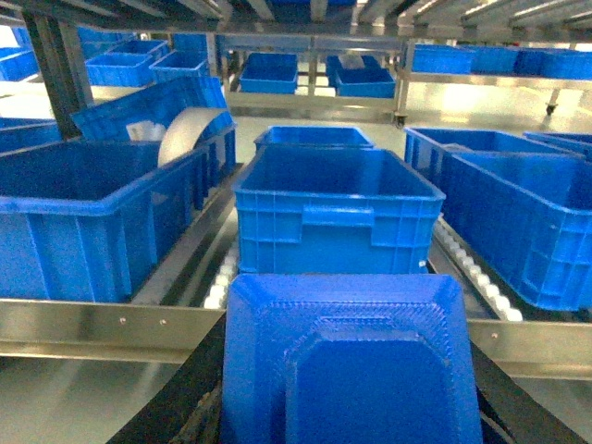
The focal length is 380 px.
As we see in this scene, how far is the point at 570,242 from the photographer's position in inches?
21.04

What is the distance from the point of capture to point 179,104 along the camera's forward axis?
0.940 metres

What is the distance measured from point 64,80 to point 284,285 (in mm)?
1214

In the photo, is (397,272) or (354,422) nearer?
(354,422)

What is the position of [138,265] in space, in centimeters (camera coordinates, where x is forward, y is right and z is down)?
(58.5, -26.2, 5.8)

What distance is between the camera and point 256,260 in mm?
589

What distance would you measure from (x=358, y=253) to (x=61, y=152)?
2.484 ft

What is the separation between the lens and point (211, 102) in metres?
1.104

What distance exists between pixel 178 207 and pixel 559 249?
2.217ft

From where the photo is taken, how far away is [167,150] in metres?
0.887

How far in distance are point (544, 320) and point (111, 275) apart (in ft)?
2.210

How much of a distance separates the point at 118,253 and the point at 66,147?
0.530 m

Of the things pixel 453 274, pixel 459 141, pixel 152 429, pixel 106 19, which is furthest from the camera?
pixel 459 141

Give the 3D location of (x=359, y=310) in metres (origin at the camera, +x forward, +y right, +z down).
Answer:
(0.065, 0.009, 0.014)

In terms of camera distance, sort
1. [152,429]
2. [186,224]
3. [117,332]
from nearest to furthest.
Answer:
[152,429]
[117,332]
[186,224]

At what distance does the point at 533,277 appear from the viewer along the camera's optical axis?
1.913 feet

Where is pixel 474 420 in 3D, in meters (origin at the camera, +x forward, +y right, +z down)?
(0.063, 0.029, 0.033)

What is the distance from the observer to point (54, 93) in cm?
99.9

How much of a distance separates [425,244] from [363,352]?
1.791 feet

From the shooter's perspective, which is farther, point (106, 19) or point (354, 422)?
point (106, 19)

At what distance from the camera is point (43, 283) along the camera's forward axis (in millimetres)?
510

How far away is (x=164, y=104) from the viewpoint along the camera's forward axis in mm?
937
